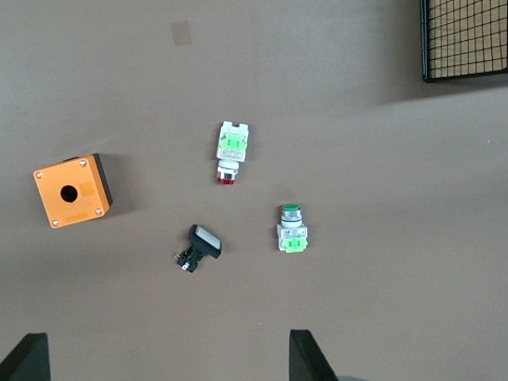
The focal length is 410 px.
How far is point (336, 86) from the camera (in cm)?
55.4
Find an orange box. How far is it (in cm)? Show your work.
Location: (74, 189)
Endpoints: (42, 201), (106, 181)
Size in pixels = √((106 - 42)² + (201 - 181)²) = 67 px
Physical size ≈ 8.2 cm
Depth = focal length × physical size / size in pixels = 410 × 8.2 / 67 = 50.2 cm
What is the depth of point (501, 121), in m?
0.567
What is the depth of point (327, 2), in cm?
53.3
